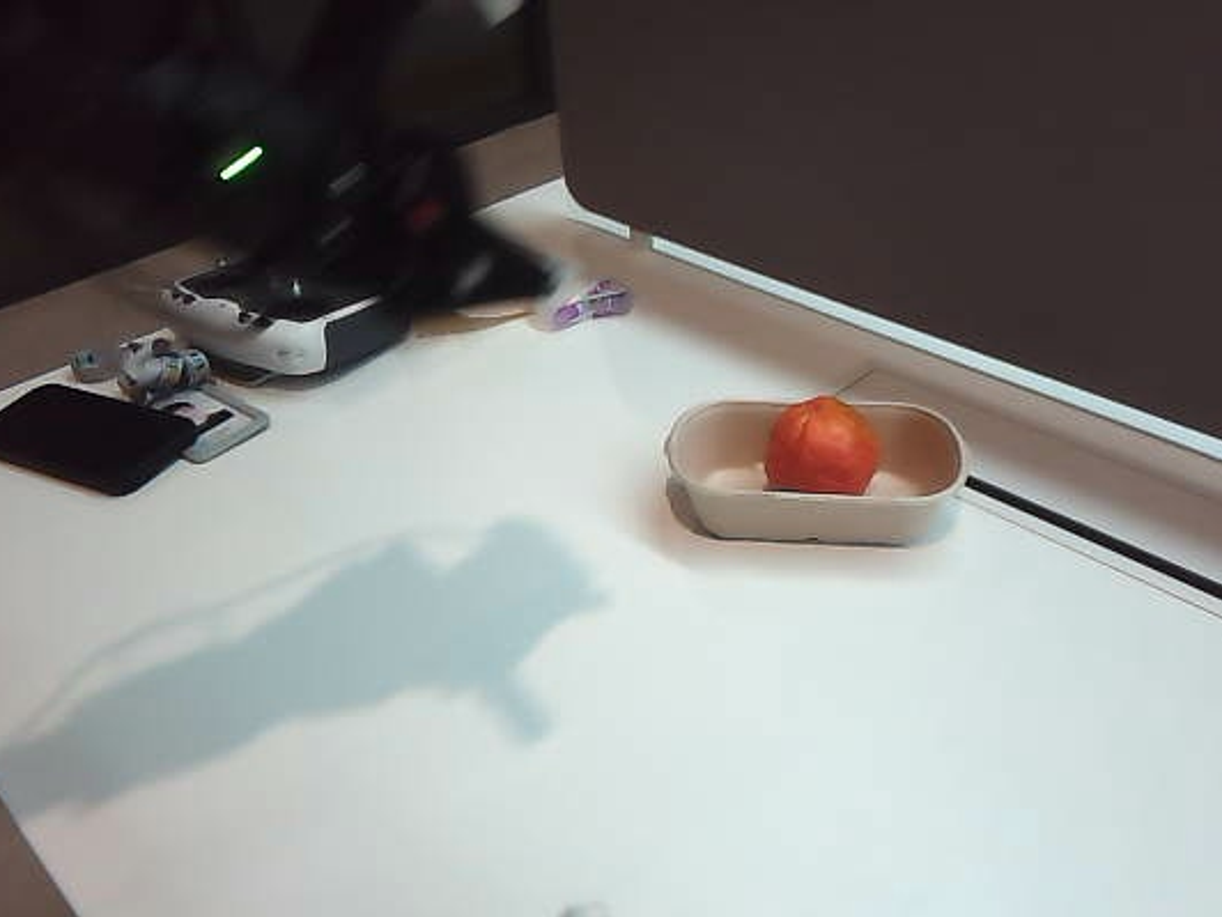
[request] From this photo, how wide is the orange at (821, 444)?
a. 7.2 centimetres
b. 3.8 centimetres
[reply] a
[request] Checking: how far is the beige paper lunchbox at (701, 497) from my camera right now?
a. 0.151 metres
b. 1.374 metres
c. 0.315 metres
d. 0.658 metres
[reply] d
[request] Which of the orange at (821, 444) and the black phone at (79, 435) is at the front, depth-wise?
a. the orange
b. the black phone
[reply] a
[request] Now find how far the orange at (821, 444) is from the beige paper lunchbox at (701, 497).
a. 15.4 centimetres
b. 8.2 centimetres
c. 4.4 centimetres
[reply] b
